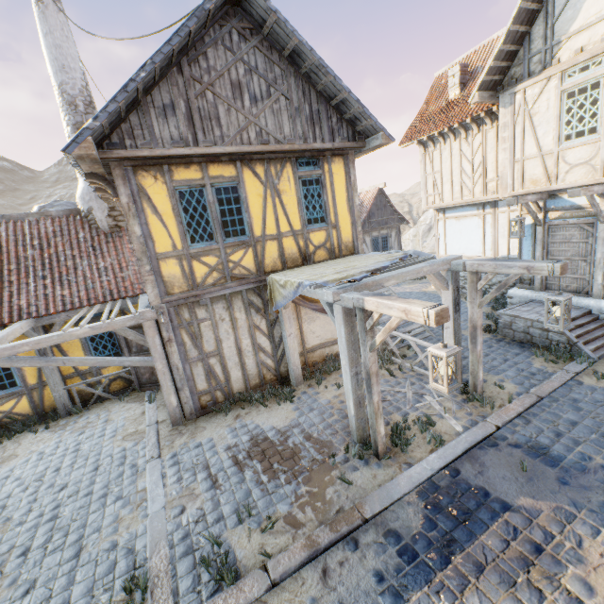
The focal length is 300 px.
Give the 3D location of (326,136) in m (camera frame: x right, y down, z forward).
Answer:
(0.60, -4.15, 7.57)

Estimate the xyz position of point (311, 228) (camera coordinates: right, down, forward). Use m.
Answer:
(0.26, -1.95, 8.07)

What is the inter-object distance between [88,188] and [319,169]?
7.27m

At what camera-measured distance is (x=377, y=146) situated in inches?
315

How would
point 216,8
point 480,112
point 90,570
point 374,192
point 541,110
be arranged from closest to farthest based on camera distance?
point 90,570 → point 216,8 → point 541,110 → point 480,112 → point 374,192

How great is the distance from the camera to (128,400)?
8.89m

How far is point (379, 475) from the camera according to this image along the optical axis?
4.99 meters

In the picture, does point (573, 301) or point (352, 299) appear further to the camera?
point (573, 301)

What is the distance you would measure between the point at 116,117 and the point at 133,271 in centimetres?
476

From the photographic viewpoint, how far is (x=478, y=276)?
5.77 m

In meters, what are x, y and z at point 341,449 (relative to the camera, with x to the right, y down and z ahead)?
(0.74, 2.78, 5.68)

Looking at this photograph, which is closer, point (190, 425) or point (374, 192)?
point (190, 425)

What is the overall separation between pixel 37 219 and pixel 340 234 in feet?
30.6

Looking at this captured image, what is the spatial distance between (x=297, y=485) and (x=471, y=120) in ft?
42.1

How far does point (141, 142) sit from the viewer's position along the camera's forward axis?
581 cm

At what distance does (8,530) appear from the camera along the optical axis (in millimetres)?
5070

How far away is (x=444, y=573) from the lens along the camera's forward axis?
3.53 m

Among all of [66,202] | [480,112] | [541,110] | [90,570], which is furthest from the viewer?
[66,202]

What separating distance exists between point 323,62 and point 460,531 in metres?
8.79

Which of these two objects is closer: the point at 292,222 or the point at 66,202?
the point at 292,222

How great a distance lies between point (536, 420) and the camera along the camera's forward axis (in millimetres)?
5617

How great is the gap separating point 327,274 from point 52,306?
24.3 ft

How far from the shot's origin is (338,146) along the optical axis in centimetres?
776
